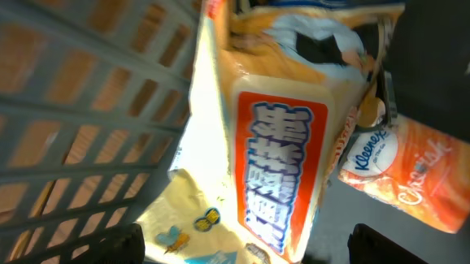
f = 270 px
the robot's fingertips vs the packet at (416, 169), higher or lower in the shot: lower
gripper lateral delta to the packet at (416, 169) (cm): right 10.4
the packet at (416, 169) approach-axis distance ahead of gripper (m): 0.064
